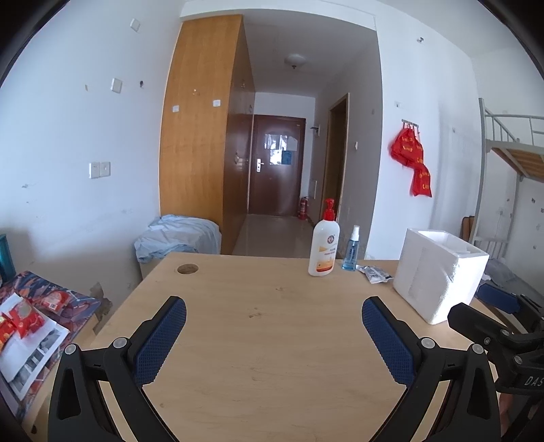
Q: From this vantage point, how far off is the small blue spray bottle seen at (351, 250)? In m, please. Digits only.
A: 0.548
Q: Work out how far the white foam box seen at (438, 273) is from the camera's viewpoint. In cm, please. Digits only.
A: 31.8
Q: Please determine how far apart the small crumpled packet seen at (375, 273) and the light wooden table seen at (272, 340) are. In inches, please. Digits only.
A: 14.0
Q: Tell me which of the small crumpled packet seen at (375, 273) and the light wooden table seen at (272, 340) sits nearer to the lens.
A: light wooden table
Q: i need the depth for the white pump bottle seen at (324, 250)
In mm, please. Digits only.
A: 500
